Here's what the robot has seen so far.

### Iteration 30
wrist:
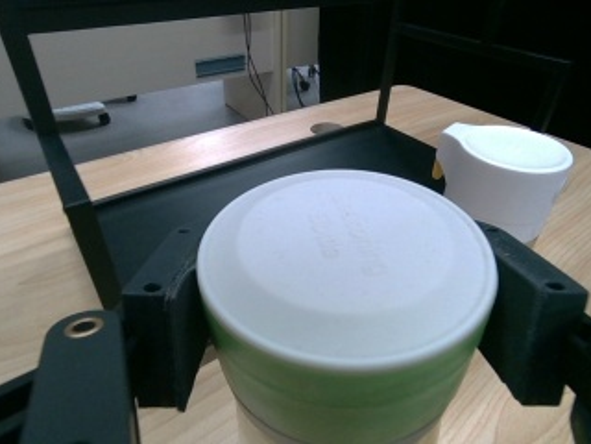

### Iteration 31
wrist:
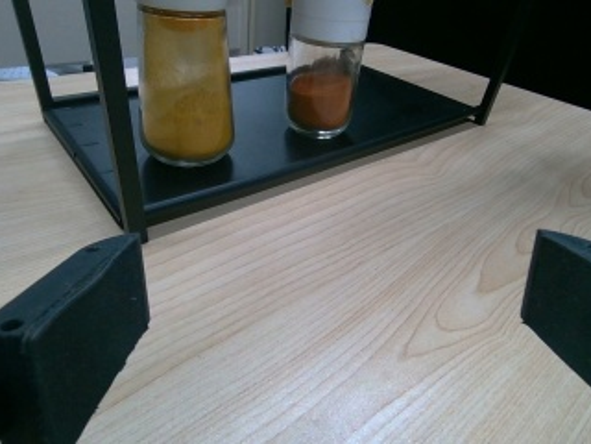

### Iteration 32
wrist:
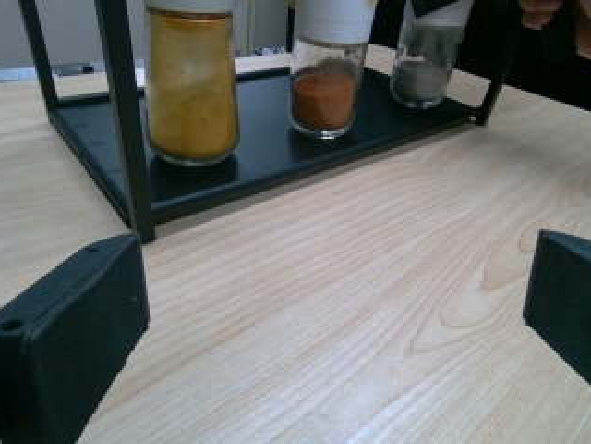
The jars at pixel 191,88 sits 0.279 meters from the camera.
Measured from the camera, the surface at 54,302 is 0.063 meters away.
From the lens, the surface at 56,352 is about 0.060 meters away.
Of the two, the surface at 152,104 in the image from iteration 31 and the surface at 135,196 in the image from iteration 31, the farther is the surface at 152,104 in the image from iteration 31.
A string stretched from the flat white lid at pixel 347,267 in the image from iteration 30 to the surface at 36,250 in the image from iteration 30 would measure 0.398 meters.
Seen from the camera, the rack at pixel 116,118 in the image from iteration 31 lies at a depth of 0.205 meters.
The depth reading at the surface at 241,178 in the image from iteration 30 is 0.450 meters.
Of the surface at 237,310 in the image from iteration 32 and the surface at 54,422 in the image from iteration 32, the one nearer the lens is the surface at 54,422 in the image from iteration 32.
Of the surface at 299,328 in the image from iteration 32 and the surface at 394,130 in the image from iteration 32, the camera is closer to the surface at 299,328 in the image from iteration 32.
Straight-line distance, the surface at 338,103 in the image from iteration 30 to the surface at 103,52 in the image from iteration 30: 1.173 meters.
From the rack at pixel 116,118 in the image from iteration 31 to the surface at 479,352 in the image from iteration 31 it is 0.225 meters.
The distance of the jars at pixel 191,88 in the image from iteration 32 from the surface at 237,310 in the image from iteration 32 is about 0.158 meters.
